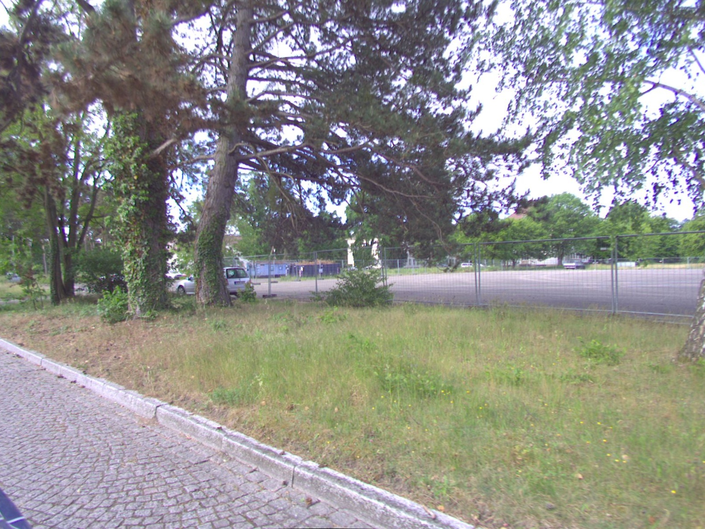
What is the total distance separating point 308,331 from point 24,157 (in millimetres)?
9666

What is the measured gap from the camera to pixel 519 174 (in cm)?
887

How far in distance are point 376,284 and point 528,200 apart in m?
5.17

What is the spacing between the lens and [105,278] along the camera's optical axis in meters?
17.1

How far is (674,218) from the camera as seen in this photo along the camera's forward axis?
6.91 meters

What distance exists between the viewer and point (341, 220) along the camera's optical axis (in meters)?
18.8

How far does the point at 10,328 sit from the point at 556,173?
1260 centimetres

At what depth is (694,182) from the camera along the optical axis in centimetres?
731

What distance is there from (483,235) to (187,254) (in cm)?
1199

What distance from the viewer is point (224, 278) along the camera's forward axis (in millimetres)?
11793

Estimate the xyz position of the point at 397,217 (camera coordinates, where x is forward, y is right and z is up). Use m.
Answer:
(12.32, 1.24, 1.25)

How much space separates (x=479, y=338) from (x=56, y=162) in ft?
39.2

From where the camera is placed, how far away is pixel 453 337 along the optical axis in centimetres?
723

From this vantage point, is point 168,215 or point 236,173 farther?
point 236,173

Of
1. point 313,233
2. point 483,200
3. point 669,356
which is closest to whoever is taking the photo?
point 669,356

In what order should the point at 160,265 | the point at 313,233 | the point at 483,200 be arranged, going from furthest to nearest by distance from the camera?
the point at 313,233
the point at 483,200
the point at 160,265

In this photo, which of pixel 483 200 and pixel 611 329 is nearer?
pixel 611 329

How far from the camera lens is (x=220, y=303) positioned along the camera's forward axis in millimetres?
11507

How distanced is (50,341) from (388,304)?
29.2 ft

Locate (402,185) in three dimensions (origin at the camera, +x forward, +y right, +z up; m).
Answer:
(11.15, 1.24, 1.92)

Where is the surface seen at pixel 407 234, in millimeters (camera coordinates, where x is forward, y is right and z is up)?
(12964, 1608, 849)

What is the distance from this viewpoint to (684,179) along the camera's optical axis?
7262 millimetres

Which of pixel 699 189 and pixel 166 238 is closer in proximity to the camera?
pixel 699 189
